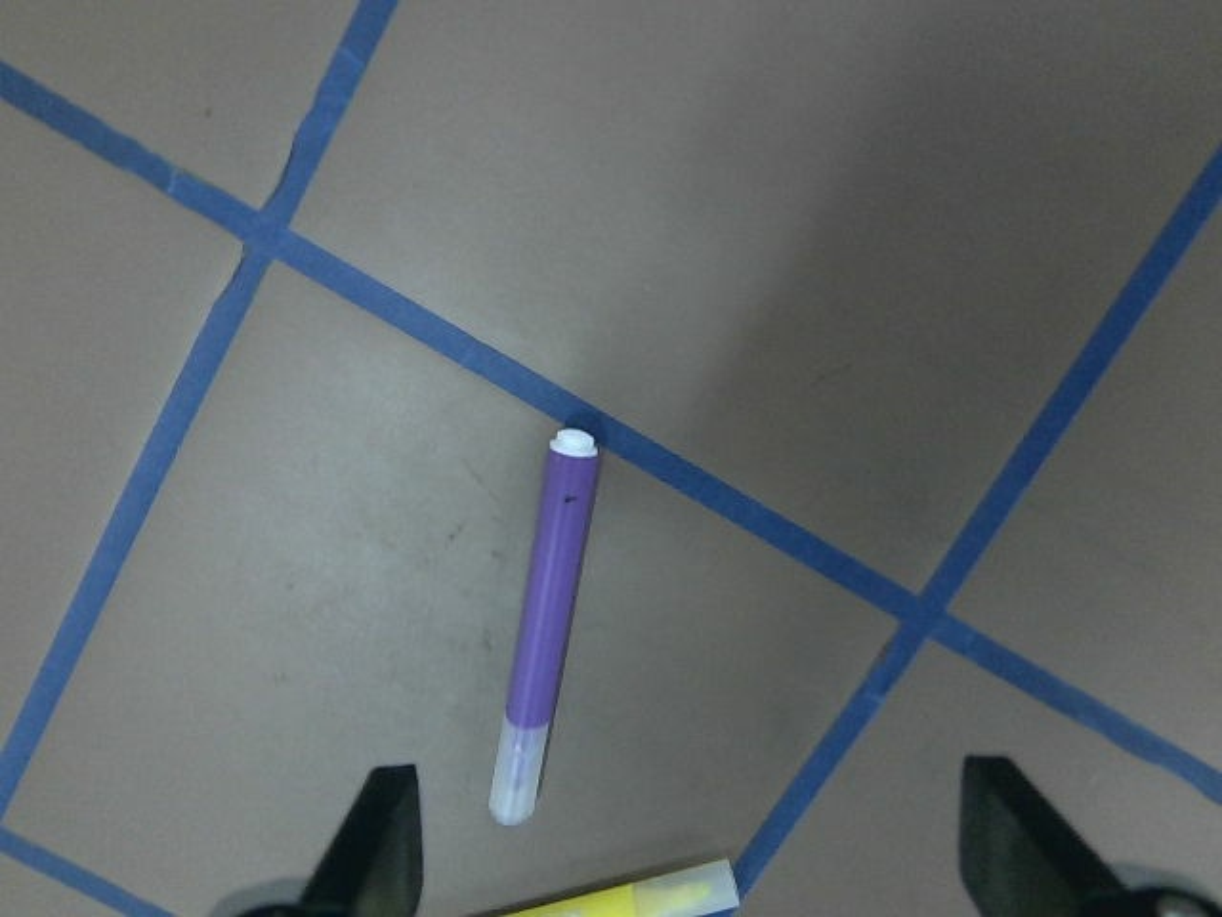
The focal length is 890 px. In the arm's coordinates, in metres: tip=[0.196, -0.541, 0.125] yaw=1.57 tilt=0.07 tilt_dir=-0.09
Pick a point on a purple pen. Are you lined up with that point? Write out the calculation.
Purple pen: pixel (569, 476)
Going straight down, the gripper lands at: (658, 562)
Offset right in the image ≈ -0.028 m
Offset up in the image ≈ 0.032 m
Image right, in the arm's axes = (cos(yaw), sin(yaw)) = (cos(1.57), sin(1.57)) = (0.001, 1.000)
Image up, in the arm's axes = (-sin(yaw), cos(yaw)) = (-1.000, 0.001)
Move = offset right · image right + offset up · image up = -0.028 · (0.001, 1.000) + 0.032 · (-1.000, 0.001) = (-0.032, -0.028) m
New position = tip + move = (0.196, -0.541) + (-0.032, -0.028) = (0.164, -0.569) m
Length of the move = √((-0.032)² + (-0.028)²) = 0.043 m
Lined up (within 0.02 m)? 0.043 ≥ 0.02, so no
